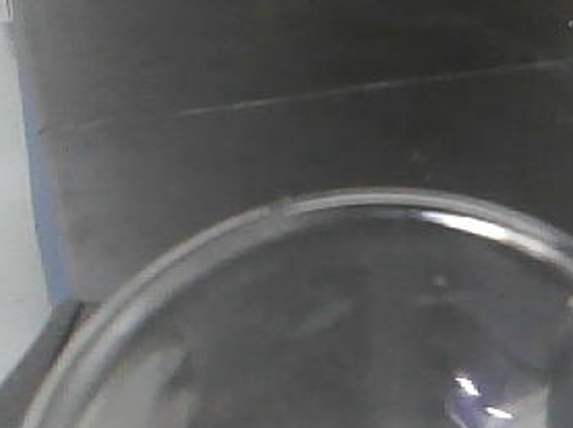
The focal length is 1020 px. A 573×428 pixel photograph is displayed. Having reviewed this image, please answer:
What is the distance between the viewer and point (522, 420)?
0.379 feet

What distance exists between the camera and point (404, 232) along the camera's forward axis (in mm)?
117

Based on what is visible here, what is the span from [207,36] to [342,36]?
0.10m

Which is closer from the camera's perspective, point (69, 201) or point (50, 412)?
point (50, 412)

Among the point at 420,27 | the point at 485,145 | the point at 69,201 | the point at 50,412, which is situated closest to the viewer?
the point at 50,412

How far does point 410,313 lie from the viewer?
4.70 inches

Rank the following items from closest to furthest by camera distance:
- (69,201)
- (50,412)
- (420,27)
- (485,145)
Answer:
(50,412) → (69,201) → (485,145) → (420,27)

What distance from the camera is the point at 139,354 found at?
109 mm

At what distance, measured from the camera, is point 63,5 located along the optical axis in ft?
2.52

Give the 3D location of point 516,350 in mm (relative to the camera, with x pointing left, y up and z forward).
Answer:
(-26, -15, 116)

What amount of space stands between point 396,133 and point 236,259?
1.875ft

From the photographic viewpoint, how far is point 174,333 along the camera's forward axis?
112mm

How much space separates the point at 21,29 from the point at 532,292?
0.66 metres

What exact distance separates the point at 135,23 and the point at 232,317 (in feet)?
2.18

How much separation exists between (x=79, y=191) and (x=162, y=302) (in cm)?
50.1

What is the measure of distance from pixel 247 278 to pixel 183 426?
17 millimetres

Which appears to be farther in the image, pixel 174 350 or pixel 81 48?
pixel 81 48

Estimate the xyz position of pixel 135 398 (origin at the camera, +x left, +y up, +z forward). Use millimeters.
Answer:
(15, -18, 107)

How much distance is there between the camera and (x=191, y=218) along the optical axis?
0.59 meters

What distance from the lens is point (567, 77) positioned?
0.74 m

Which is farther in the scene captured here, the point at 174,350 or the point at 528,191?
the point at 528,191

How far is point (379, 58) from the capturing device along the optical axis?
0.74m

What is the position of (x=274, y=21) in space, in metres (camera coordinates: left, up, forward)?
(0.010, 0.146, 0.771)
